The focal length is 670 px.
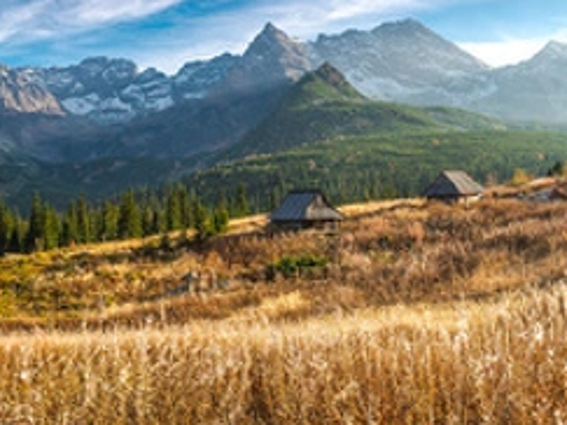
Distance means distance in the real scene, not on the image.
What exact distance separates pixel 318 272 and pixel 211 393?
30.8 m

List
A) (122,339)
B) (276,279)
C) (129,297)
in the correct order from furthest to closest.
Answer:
(129,297)
(276,279)
(122,339)

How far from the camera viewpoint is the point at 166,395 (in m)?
5.34

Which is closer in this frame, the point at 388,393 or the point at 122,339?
the point at 388,393

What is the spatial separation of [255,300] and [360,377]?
73.8 ft

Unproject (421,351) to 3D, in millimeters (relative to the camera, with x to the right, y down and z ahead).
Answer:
(1255, 1268, 6116)

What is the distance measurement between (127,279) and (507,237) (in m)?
26.5

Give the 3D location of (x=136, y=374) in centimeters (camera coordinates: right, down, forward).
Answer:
(-123, 135, 560)

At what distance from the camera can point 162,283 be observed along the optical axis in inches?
1726

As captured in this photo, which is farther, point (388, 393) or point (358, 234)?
point (358, 234)

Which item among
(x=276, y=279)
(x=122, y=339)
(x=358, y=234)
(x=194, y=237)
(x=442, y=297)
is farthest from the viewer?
(x=194, y=237)

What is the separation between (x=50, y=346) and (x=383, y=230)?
45.5 meters

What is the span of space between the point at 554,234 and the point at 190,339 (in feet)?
110

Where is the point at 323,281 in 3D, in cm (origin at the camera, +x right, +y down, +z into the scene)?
(187, 325, 3160)

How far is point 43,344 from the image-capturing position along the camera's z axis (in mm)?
7509

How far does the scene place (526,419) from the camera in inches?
207

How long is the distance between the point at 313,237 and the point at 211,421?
47.2 m

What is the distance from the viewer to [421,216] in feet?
199

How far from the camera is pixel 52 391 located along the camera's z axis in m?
5.47

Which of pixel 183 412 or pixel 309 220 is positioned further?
pixel 309 220

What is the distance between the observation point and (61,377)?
6121mm

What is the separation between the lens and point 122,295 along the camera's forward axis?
1681 inches

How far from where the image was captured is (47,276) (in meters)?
53.7
